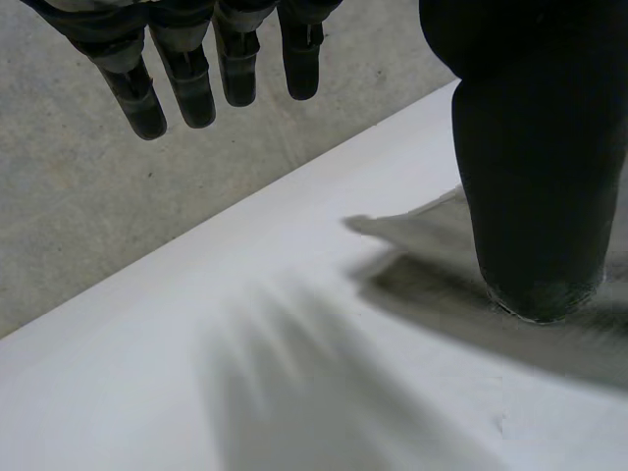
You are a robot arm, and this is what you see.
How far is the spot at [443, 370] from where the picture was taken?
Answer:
about 20.4 centimetres
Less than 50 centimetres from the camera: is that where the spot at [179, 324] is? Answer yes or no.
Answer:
yes
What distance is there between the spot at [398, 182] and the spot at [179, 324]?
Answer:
about 27.7 centimetres
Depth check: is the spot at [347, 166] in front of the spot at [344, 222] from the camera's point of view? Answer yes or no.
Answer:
no
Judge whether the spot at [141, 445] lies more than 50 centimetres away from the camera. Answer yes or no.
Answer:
no
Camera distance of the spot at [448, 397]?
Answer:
about 18.8 centimetres
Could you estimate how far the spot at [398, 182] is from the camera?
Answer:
about 43.7 centimetres
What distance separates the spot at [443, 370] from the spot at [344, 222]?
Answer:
about 22.3 centimetres
